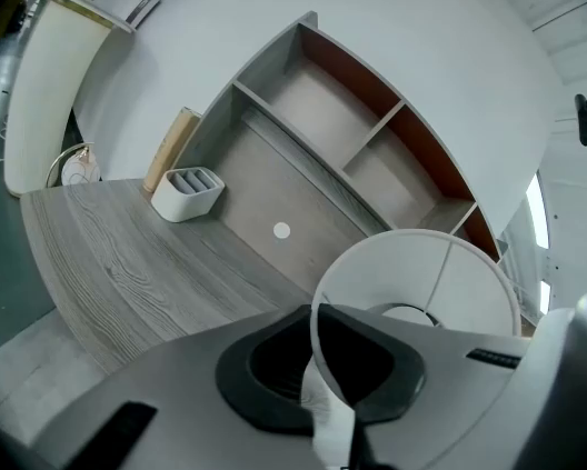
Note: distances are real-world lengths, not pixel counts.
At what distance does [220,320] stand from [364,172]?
49.0 cm

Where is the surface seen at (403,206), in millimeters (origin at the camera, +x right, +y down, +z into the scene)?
(322, -84, 430)

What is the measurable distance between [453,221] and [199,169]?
2.286 feet

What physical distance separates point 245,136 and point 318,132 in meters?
0.208

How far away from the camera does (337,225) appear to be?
0.474 metres

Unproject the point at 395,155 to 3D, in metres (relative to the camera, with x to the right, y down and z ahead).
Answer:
(0.283, -0.225, 0.391)

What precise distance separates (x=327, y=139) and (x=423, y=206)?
35.1 centimetres

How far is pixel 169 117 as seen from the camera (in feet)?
1.412

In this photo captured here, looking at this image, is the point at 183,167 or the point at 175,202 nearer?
the point at 175,202

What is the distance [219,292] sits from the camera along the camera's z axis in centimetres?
33.7

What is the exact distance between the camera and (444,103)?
0.310 meters

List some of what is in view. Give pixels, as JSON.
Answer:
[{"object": "desk", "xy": [119, 267]}]

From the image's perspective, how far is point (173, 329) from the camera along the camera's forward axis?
0.723 ft

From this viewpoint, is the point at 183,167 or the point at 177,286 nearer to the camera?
the point at 177,286

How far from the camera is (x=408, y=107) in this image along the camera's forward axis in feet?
0.800

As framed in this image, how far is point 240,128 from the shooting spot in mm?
425

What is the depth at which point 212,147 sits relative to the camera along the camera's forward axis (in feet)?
1.391
